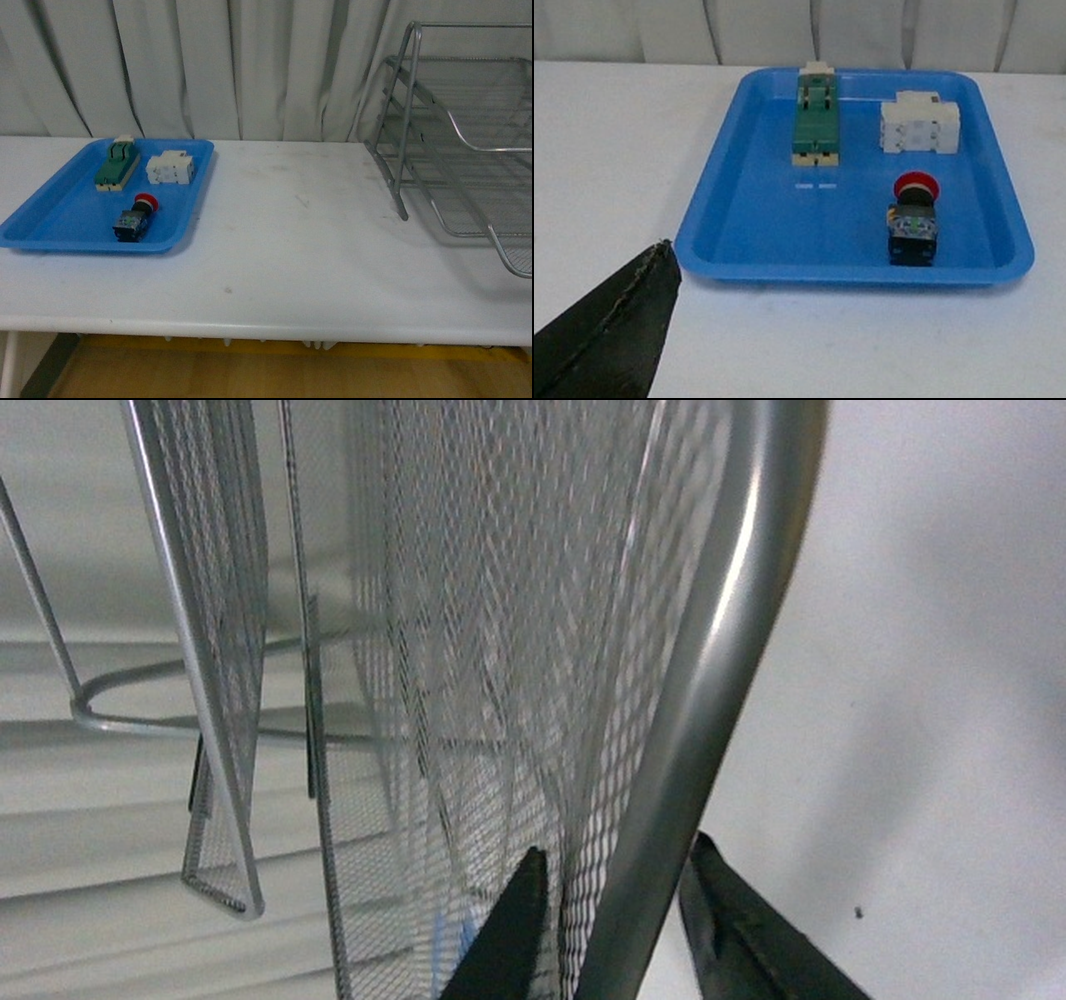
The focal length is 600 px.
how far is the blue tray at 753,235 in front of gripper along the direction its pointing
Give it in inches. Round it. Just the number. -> 12
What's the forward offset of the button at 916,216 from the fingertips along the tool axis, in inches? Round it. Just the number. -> 11
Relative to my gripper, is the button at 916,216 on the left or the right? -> right
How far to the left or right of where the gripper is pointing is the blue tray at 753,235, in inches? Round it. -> left: 4
